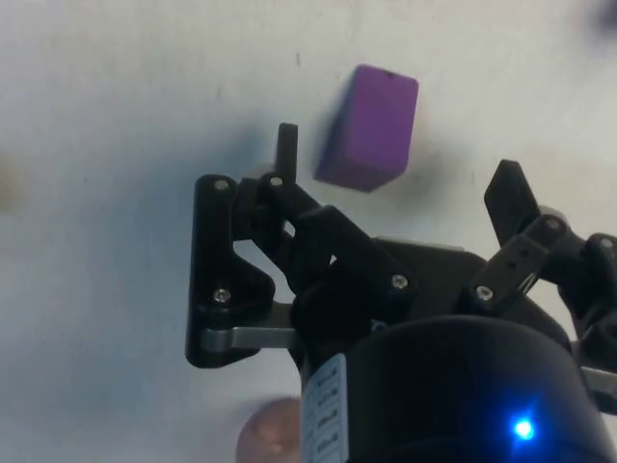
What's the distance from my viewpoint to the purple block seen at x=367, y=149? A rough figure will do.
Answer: approx. 0.24 meters
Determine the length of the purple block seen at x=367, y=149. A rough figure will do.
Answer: approx. 0.06 meters
